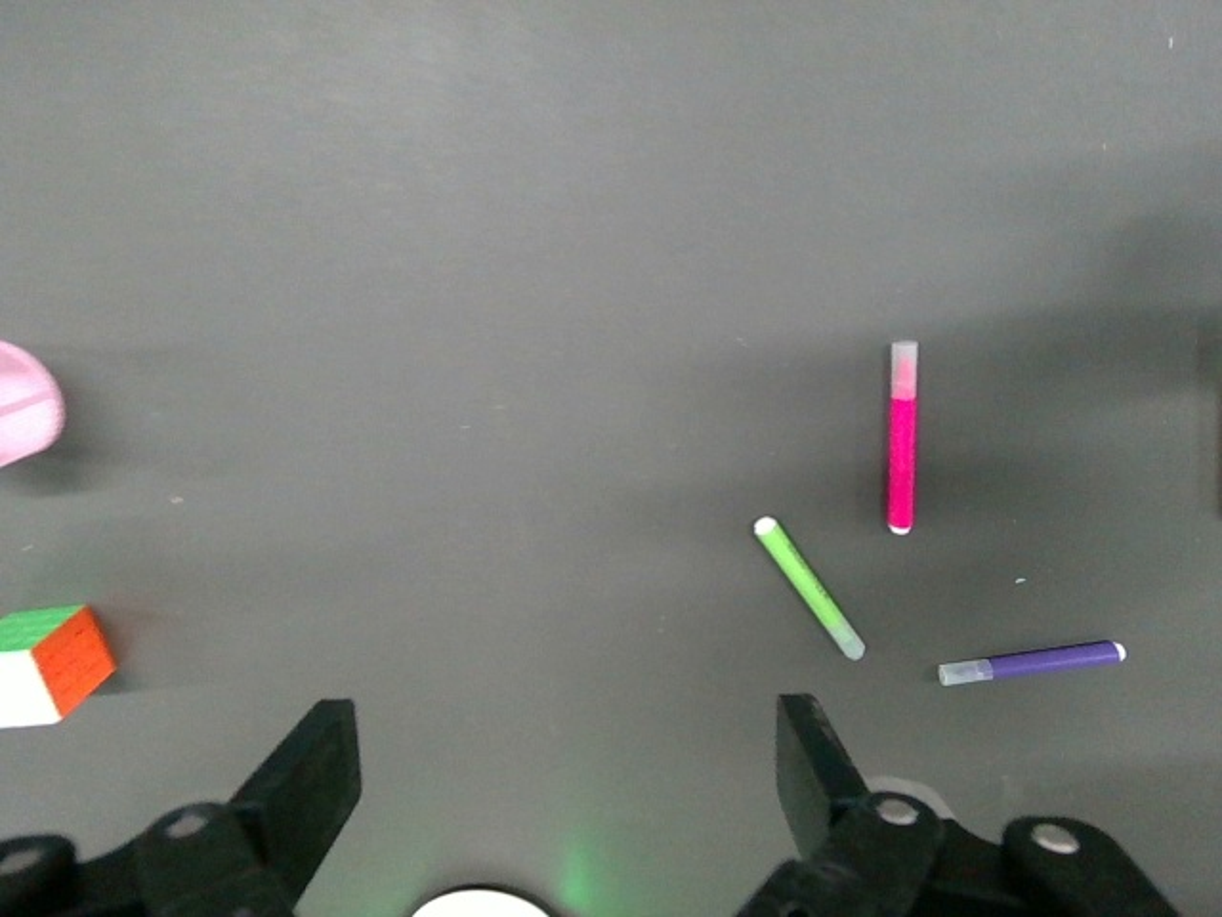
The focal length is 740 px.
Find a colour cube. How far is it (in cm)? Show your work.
Pixel: (52, 661)
Edge pixels: (58, 608), (58, 721)
Span in the image = 721 - 608 = 113 px
Physical span: about 8.0 cm
Depth = focal length * physical span / span in the image = 740 * 8.0 / 113 = 52.4 cm
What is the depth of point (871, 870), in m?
0.092
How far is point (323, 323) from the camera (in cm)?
47.0
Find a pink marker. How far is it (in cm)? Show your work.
Pixel: (902, 434)
Edge pixels: (899, 534), (905, 341)
Span in the image = sqrt((905 - 899)^2 + (534 - 341)^2) = 193 px
Physical span: about 13.1 cm
Depth = focal length * physical span / span in the image = 740 * 13.1 / 193 = 50.2 cm
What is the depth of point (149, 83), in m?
0.422
